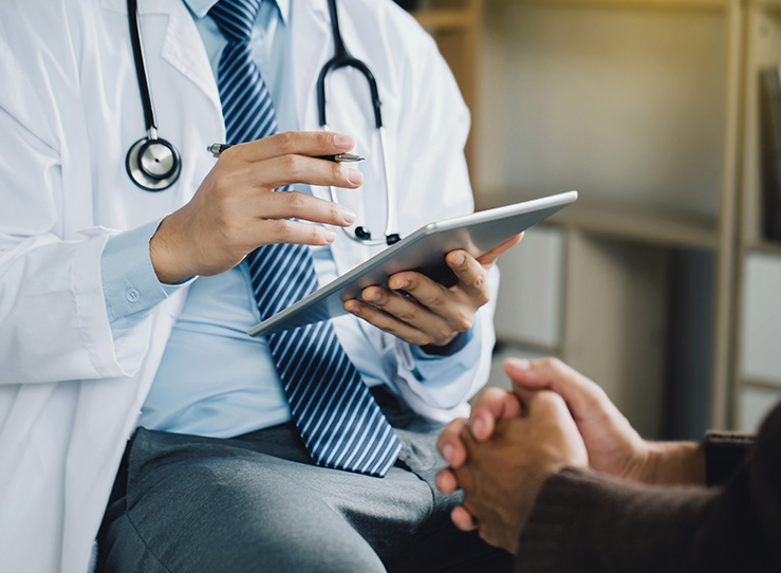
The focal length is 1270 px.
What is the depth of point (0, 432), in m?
0.978
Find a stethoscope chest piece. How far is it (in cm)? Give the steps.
Location: (153, 164)
Edges: (128, 151), (178, 177)
Apparent span = √((178 − 128)² + (177 − 151)²) = 56 px
Real span ≈ 4.5 cm
Distance = focal length × real span ÷ apparent span = 1270 × 4.5 ÷ 56 = 102.1 cm
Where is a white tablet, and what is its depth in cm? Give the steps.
Location: (419, 258)
Edges: (250, 331), (574, 191)
Apparent span = √((574 − 250)² + (331 − 191)²) = 353 px
Real span ≈ 24.9 cm
Distance = focal length × real span ÷ apparent span = 1270 × 24.9 ÷ 353 = 89.6 cm
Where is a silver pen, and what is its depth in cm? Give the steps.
Location: (333, 159)
Edges: (206, 148), (363, 159)
Apparent span = √((363 − 206)² + (159 − 148)²) = 157 px
Real span ≈ 11.4 cm
Distance = focal length × real span ÷ apparent span = 1270 × 11.4 ÷ 157 = 92.2 cm
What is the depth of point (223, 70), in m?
1.069
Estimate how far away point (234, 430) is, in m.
1.015
